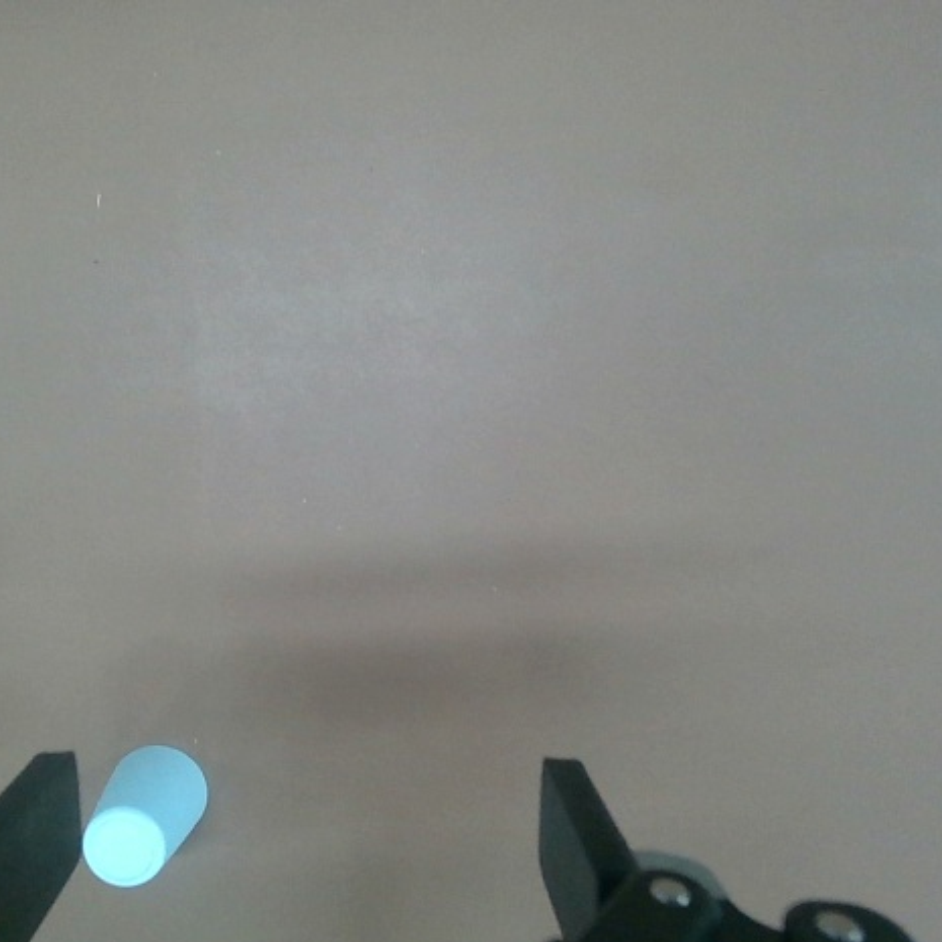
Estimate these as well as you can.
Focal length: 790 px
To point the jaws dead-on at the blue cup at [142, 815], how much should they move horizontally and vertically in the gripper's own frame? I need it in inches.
Go 5.4 in to the left and 7.8 in down.

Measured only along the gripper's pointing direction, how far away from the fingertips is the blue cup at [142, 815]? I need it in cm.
Around 33.9 cm to go.

